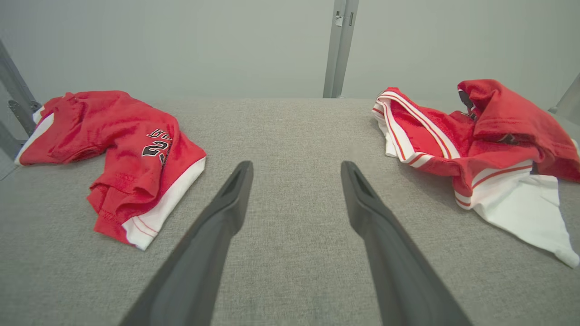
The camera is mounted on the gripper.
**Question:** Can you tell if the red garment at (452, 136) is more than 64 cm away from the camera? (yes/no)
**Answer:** no

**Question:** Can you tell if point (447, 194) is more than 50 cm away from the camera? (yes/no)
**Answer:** no

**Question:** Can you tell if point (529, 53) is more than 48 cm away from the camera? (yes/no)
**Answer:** yes

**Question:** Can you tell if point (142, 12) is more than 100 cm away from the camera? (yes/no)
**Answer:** no

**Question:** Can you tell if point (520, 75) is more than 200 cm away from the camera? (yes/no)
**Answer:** no

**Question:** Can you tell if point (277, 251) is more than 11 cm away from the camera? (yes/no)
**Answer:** yes

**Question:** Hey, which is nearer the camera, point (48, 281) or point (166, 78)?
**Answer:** point (48, 281)

